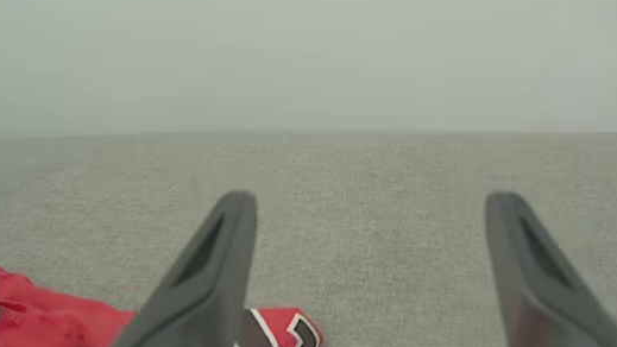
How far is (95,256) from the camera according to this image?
0.364 metres

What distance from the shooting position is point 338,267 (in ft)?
1.058

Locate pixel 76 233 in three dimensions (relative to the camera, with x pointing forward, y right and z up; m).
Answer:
(0.393, -0.150, -0.039)

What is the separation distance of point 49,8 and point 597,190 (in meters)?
0.643

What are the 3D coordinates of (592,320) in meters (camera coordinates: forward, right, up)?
(0.074, 0.038, -0.020)

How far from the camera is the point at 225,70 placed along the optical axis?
694 mm

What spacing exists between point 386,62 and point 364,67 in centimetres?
2.6

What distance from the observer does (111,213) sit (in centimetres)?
41.2

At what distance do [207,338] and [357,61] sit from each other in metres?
0.591

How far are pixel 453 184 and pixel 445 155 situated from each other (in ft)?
0.178

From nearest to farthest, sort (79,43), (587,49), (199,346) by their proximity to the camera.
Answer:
(199,346) → (587,49) → (79,43)

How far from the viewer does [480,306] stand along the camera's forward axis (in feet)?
0.922

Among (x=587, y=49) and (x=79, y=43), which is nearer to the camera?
(x=587, y=49)

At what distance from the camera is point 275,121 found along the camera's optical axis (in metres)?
0.701

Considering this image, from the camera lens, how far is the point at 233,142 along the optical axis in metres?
0.512

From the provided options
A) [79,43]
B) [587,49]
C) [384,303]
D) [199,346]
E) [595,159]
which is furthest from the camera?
[79,43]

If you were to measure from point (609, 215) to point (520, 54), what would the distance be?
1.007 ft

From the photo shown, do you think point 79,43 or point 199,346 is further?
point 79,43

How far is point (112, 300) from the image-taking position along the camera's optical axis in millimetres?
327

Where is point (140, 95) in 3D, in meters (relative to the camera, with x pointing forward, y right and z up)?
(0.737, -0.205, 0.097)

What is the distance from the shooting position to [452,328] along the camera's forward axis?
0.890ft

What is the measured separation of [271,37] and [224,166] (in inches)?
9.84

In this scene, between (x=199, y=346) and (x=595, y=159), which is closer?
(x=199, y=346)
